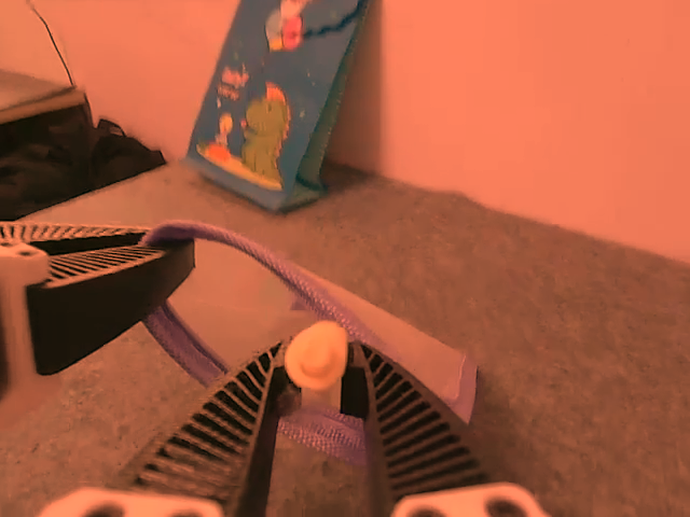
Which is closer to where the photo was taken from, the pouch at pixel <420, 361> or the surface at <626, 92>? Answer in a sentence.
It looks like the pouch at pixel <420, 361> is nearer.
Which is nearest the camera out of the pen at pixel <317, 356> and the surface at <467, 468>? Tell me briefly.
Looks like the surface at <467, 468>.
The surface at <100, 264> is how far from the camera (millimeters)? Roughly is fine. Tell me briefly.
Looks like 154 mm.
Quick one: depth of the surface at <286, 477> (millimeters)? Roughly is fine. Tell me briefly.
271 mm.
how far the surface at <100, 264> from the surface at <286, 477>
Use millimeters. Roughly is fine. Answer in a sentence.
That's roughly 172 mm.
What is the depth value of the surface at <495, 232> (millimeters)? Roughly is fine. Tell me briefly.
477 mm from the camera.
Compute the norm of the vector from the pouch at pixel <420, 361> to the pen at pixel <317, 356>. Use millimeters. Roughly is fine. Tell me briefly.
Best guess: 226 mm.
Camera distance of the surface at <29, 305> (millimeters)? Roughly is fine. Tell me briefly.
Somewhere near 127 mm.
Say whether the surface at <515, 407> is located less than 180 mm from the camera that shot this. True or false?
false
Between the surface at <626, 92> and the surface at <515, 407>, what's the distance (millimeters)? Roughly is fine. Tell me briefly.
Around 273 mm, point to point.
